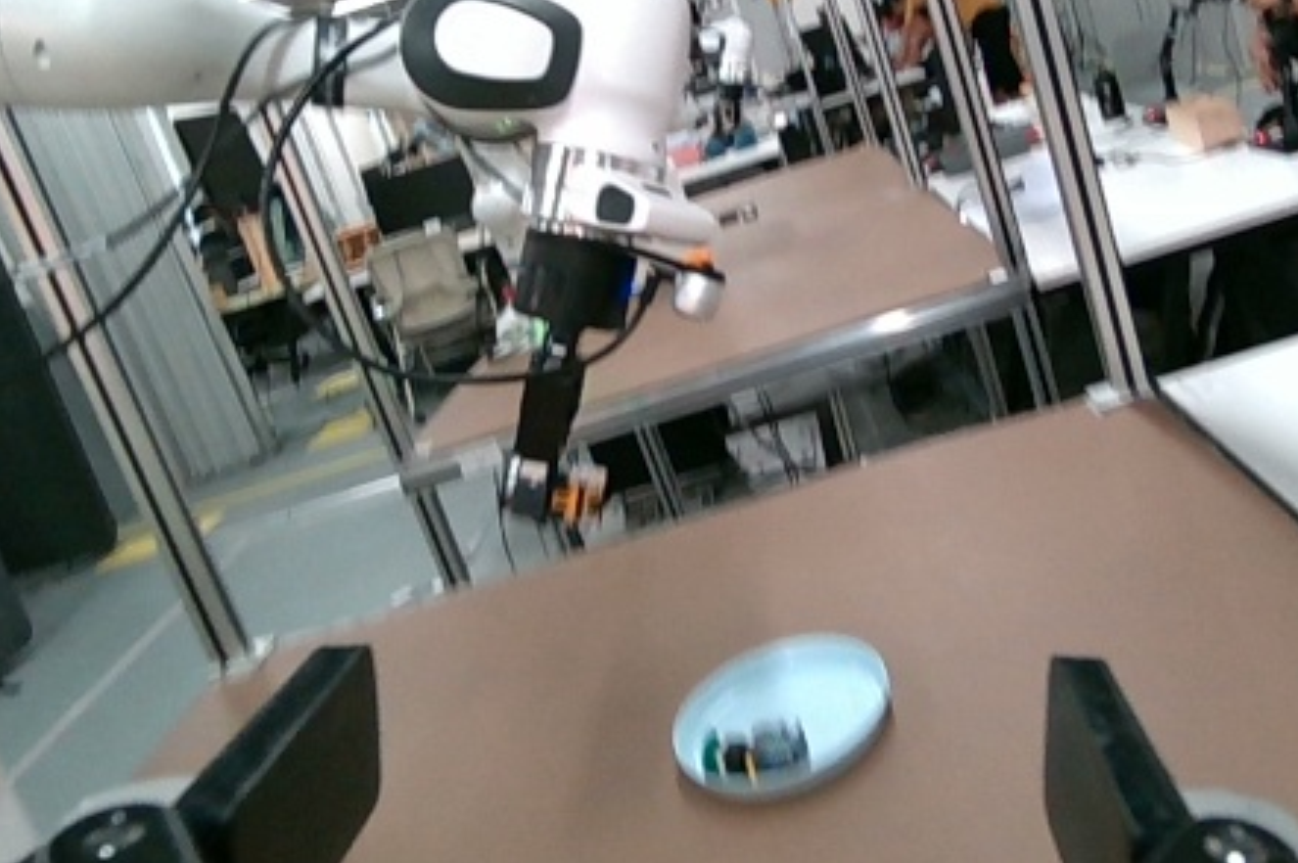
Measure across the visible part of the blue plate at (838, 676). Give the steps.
True size ≈ 18.5 cm
Edge pixels: (680, 771), (885, 669)
Size in pixels = √((885 − 680)² + (771 − 669)²) = 229 px
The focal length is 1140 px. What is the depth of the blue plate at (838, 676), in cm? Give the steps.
Depth = focal length × true size / size in pixels = 1140 × 18.5 / 229 = 92.1 cm
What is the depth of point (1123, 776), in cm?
11.8
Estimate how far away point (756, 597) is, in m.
1.169
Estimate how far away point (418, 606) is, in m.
1.399
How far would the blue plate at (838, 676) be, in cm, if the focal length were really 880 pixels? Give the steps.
Depth = focal length × true size / size in pixels = 880 × 18.5 / 229 = 71.1 cm
